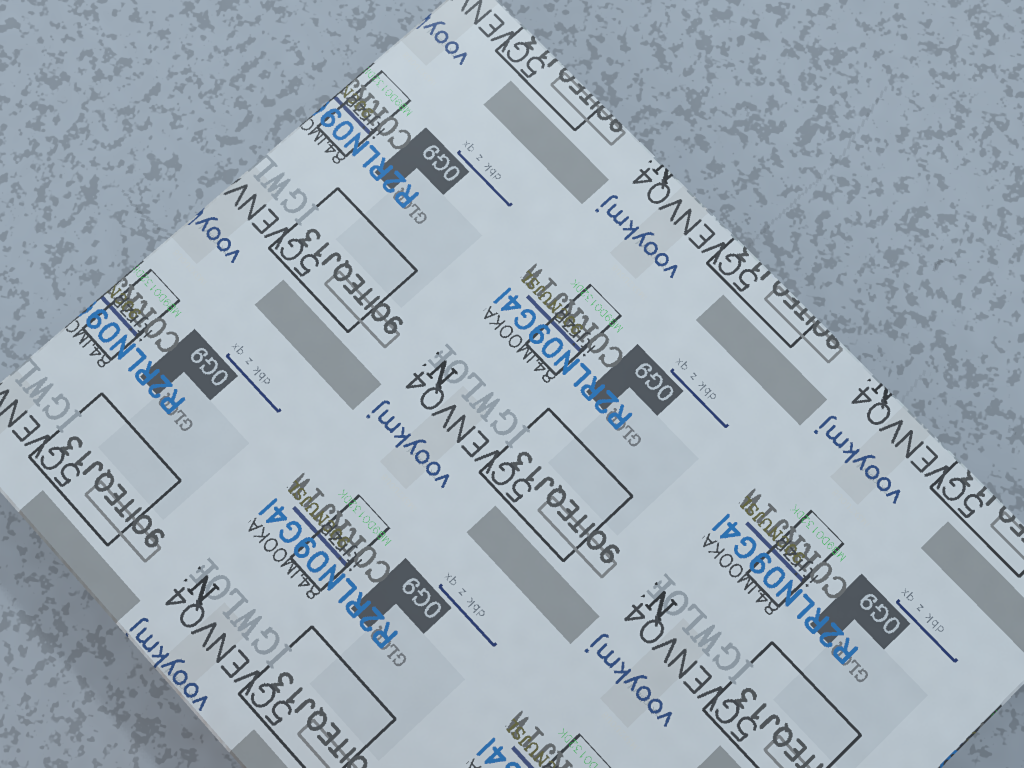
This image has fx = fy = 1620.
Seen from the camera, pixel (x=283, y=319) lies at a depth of 389 millimeters.
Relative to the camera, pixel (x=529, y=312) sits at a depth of 390 millimeters.
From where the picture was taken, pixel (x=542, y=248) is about 393 millimeters away.
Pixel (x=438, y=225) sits 394 millimeters from the camera.
